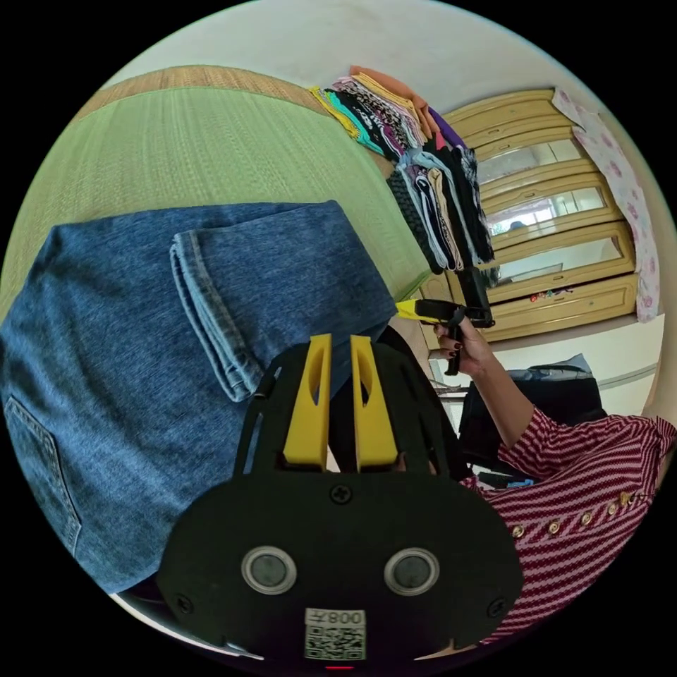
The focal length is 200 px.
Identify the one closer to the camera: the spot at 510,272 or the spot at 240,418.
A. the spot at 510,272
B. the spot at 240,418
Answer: B
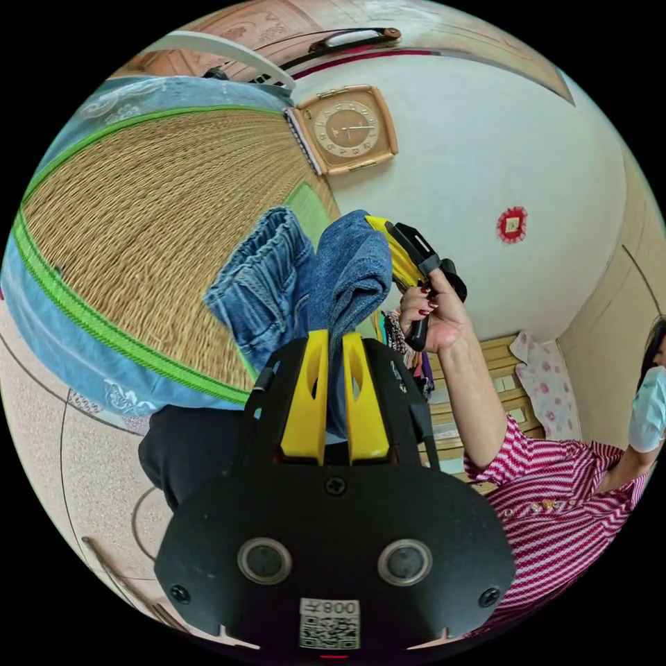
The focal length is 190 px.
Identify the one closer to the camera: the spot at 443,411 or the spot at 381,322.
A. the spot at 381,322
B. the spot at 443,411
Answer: A
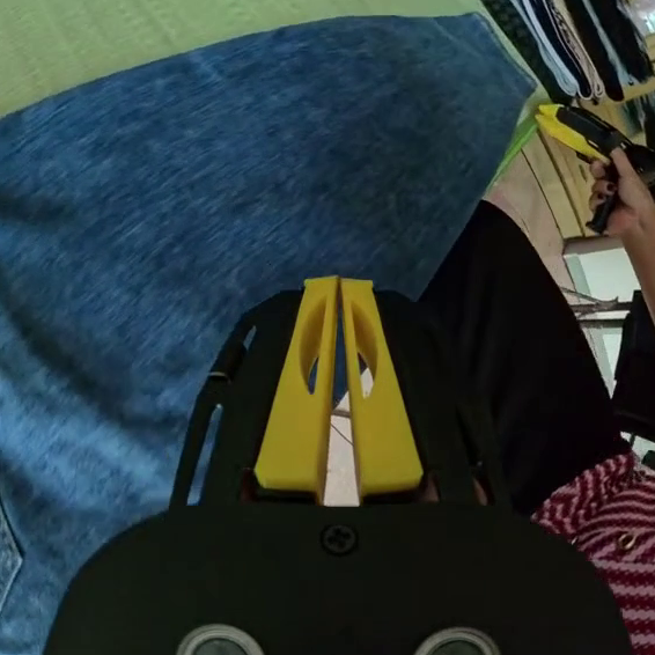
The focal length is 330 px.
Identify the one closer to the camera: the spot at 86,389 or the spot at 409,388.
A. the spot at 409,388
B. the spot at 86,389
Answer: A
